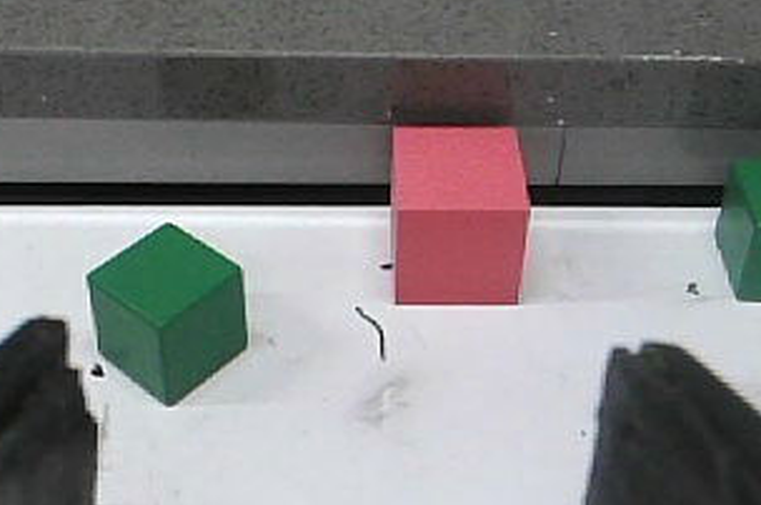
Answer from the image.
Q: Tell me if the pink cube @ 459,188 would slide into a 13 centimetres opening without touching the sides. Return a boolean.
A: true
